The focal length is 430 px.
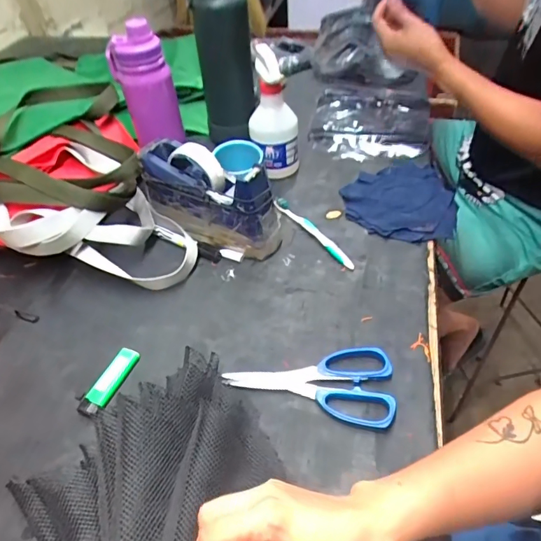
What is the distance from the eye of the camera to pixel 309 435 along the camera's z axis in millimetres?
414

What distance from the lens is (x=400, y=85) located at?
0.932 metres

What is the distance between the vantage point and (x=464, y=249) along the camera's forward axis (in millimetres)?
818

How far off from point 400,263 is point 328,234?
0.359 ft

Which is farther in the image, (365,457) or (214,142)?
(214,142)

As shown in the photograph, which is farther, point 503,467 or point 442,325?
point 442,325

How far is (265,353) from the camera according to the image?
1.575 feet

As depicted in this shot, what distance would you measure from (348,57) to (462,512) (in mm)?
881

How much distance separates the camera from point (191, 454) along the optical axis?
38.3 centimetres

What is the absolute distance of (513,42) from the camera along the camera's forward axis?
2.671 feet

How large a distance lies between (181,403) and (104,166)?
1.297ft

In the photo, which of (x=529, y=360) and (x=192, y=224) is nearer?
(x=192, y=224)

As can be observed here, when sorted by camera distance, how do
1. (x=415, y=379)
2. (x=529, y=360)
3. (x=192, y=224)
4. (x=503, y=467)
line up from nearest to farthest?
(x=503, y=467), (x=415, y=379), (x=192, y=224), (x=529, y=360)

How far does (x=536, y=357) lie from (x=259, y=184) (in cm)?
126.3

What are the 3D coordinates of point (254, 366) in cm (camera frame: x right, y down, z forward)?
(-1.8, 10.4, 46.6)

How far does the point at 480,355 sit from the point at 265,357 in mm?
1033

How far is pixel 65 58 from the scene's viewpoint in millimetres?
1127

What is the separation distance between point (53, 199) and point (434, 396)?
52.5cm

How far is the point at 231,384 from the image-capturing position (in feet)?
1.490

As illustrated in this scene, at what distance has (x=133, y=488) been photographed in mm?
349

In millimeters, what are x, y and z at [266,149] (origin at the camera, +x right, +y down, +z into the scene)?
(-7, -193, 687)

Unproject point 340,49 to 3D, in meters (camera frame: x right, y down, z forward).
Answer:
(0.151, -0.478, 0.930)

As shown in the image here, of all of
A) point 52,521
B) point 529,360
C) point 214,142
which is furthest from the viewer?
point 529,360
